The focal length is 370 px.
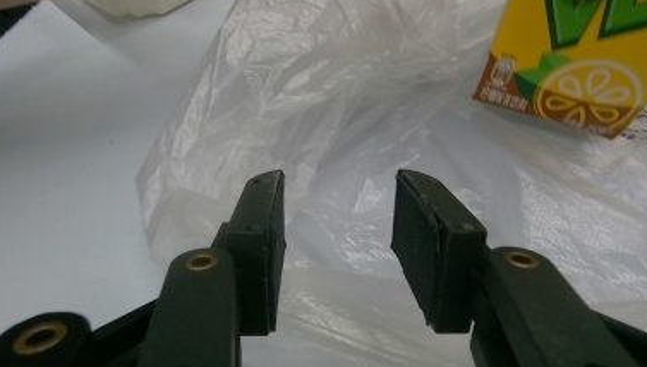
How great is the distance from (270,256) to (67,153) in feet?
0.720

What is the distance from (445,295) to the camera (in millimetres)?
78

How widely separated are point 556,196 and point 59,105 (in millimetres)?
317

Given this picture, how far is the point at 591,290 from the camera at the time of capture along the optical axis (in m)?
0.141

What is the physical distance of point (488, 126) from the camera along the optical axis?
0.651ft

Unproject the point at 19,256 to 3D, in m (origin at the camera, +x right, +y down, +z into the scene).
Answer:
(-0.157, 0.038, 0.188)

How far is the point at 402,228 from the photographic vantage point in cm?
9.7

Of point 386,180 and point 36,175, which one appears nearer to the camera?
point 386,180

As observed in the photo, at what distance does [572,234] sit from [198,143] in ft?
0.501

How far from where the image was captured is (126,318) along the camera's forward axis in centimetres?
6.6

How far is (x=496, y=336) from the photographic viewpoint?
0.228ft

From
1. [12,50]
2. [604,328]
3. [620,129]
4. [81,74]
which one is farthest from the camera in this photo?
[12,50]

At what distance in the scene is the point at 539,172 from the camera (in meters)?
0.177

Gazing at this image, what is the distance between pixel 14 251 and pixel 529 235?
0.251 m

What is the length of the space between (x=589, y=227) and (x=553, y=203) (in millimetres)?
16

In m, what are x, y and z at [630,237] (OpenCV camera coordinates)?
(0.125, 0.022, 0.152)

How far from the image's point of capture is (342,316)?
149mm

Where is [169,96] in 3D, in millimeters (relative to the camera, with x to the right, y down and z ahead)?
(-105, -59, 252)

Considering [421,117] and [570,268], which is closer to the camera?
[570,268]

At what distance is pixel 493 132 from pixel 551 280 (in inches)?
5.69

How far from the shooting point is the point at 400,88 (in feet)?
0.722

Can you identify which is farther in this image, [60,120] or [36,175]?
[60,120]

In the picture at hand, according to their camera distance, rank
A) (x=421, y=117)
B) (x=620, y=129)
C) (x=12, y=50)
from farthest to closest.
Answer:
(x=12, y=50)
(x=421, y=117)
(x=620, y=129)
